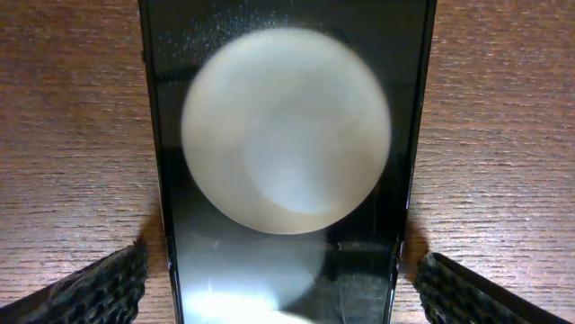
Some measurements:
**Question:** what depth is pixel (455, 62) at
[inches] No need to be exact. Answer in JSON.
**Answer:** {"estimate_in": 3}

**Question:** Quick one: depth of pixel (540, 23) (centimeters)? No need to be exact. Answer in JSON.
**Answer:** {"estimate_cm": 8}

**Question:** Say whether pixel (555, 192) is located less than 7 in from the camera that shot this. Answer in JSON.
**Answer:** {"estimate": true}

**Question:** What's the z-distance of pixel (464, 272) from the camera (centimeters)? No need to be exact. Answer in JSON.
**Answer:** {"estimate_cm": 8}

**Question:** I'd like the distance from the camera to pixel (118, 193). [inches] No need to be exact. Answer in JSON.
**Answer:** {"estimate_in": 4}

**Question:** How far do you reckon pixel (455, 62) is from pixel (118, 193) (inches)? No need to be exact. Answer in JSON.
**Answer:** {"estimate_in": 4}

